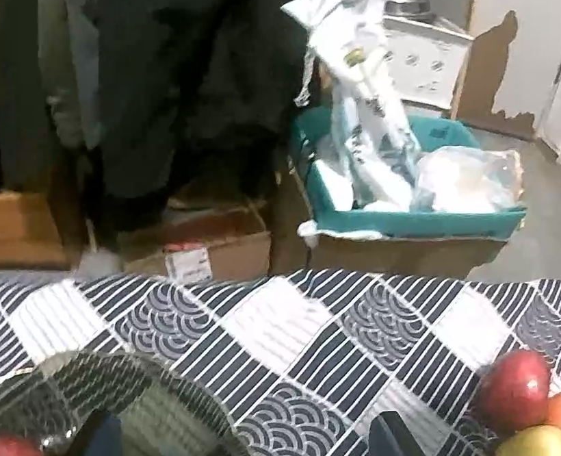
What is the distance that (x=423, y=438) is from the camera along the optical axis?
30.2cm

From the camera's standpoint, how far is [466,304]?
39.8cm

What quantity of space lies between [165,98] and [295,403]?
1.345ft

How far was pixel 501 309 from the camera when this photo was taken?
0.403m

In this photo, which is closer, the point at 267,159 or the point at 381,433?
the point at 381,433

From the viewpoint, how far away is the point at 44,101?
19.76 inches

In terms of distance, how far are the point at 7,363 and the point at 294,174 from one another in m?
0.473

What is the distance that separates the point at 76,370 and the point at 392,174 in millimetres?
499

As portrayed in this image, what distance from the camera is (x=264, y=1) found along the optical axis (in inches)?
19.94

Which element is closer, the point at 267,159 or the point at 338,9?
the point at 338,9

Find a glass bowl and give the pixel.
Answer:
(191, 390)

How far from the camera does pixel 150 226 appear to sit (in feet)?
2.599

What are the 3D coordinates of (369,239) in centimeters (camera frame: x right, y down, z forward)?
(12.0, 1.4, 55.7)

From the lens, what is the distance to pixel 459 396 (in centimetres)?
34.0

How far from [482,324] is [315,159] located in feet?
1.057

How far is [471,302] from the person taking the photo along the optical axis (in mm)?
400

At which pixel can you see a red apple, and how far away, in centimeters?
(516, 390), 29.2 centimeters

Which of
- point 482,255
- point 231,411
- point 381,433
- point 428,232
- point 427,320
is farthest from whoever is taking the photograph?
point 482,255

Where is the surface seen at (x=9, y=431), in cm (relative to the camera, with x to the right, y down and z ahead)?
(-22.4, 16.0, 26.4)
